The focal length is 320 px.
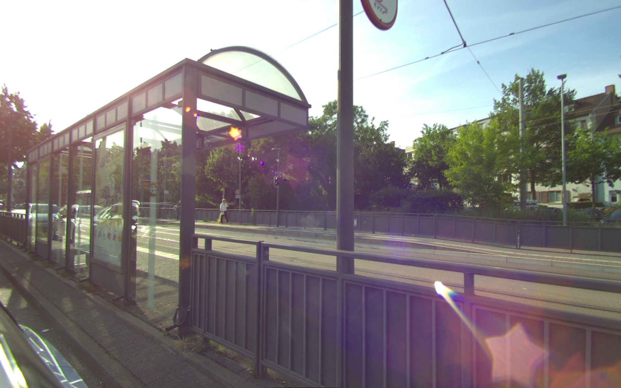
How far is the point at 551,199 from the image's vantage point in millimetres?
43517

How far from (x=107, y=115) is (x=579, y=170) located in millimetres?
24826

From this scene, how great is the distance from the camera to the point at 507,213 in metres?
20.9

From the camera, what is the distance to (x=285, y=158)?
31.5m

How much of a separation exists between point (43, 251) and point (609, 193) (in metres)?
51.7

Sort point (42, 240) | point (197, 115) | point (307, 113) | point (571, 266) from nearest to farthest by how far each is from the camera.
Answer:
point (197, 115)
point (307, 113)
point (42, 240)
point (571, 266)

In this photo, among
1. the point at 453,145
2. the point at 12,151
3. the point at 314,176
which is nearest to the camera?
the point at 12,151

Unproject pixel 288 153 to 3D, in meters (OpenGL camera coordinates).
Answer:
(-1.52, 3.40, -28.52)

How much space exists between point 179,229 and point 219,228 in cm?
429

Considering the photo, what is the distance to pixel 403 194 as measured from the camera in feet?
89.9

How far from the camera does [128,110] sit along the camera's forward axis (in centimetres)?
393

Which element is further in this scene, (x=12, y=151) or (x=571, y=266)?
(x=12, y=151)

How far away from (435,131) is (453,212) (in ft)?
38.7

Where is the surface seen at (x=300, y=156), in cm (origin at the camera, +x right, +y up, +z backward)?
(-48, 322, -2928)

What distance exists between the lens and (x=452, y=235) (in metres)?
12.7

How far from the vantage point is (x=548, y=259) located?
8.41 meters

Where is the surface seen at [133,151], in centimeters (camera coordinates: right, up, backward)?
(-216, 50, -404)

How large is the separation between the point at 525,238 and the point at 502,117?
3288 centimetres

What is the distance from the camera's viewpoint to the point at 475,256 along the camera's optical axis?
949cm

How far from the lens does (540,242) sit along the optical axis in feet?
35.5

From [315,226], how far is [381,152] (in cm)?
1823

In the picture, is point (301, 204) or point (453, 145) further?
point (301, 204)

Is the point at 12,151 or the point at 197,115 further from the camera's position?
the point at 12,151
